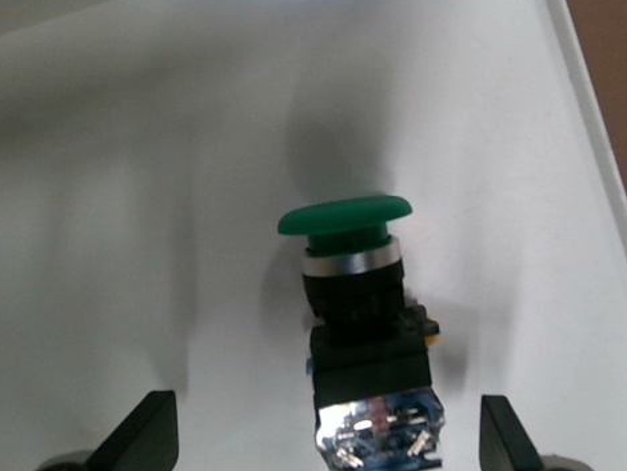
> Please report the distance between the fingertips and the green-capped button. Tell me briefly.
Something like 6 centimeters.
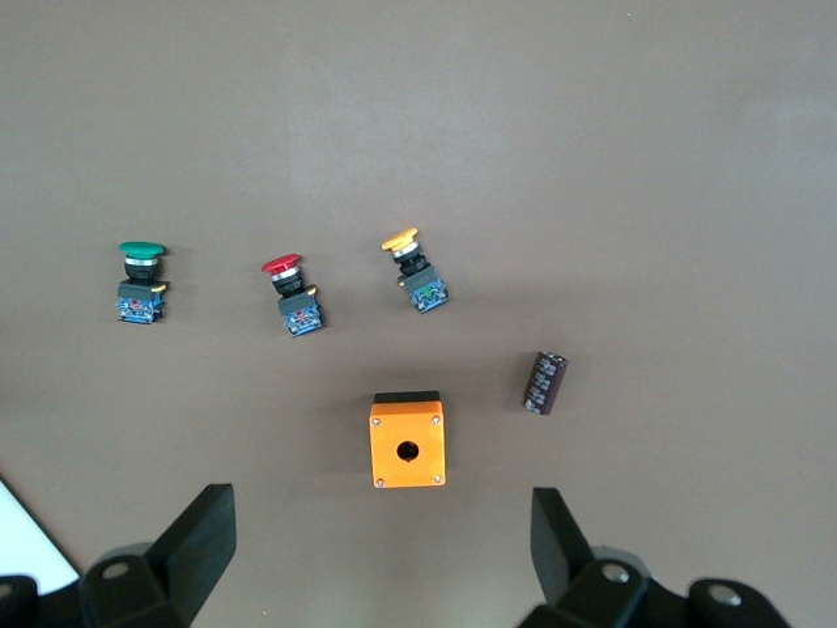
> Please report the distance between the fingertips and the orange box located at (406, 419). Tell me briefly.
Something like 33 centimeters.
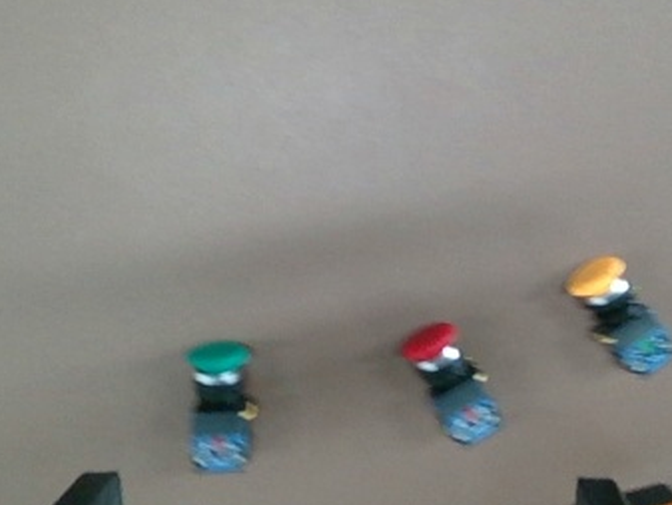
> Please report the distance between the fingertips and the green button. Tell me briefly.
Something like 35 centimeters.
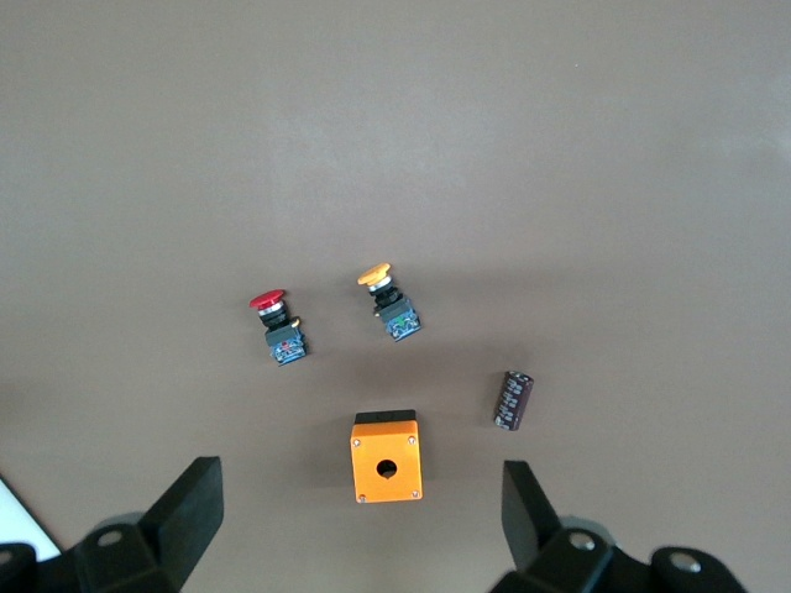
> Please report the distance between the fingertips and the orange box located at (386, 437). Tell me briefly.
Something like 35 centimeters.
